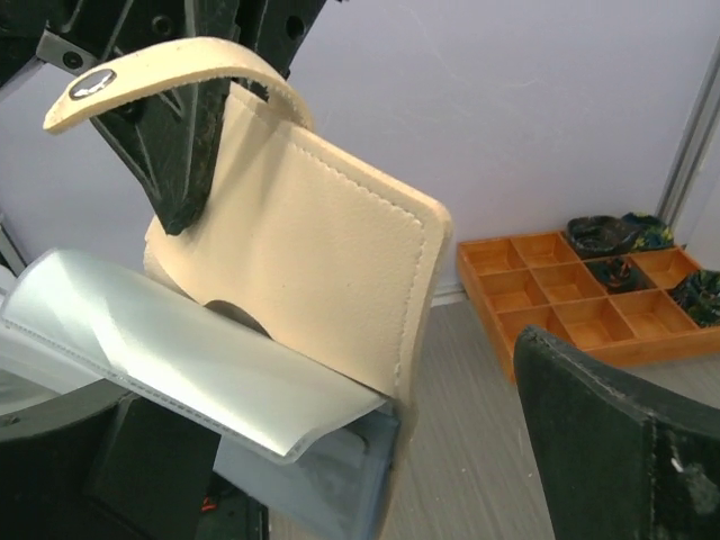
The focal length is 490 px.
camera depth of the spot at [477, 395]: 61 cm
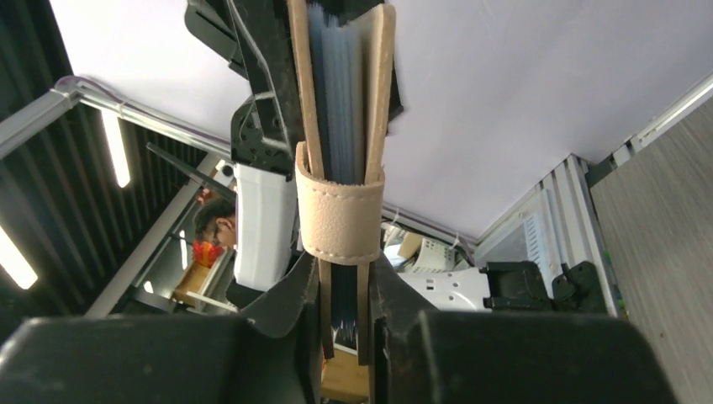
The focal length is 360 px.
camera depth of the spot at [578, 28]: 47 cm
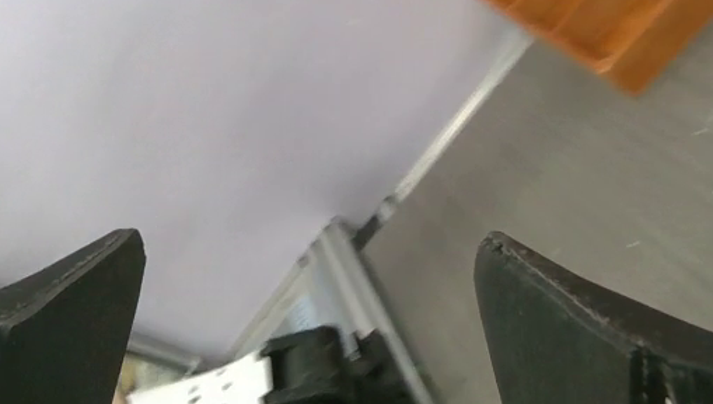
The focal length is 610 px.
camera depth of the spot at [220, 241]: 81 cm
